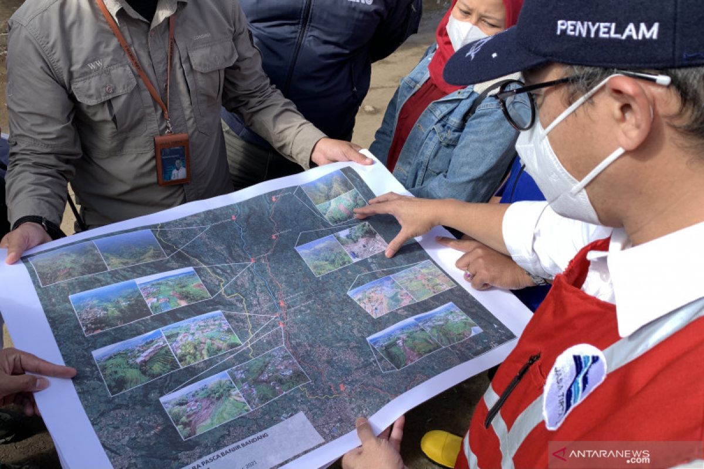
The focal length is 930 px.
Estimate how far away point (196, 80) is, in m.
1.296
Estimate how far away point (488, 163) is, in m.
1.339
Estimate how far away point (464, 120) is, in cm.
137.9
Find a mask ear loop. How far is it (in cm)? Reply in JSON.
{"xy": [602, 165], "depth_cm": 88.2}
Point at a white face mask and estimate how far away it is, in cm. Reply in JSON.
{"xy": [555, 172], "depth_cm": 93.1}
